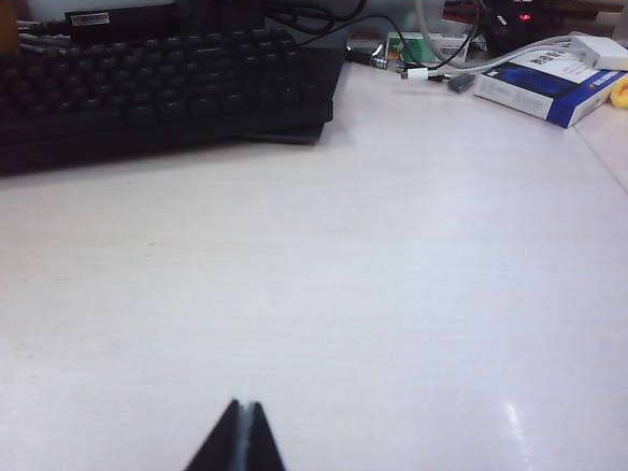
**In this image, how far are the gripper's fingertips from the black keyboard at (124,95)? Use cm. Tell me briefly.**
The gap is 34.5 cm.

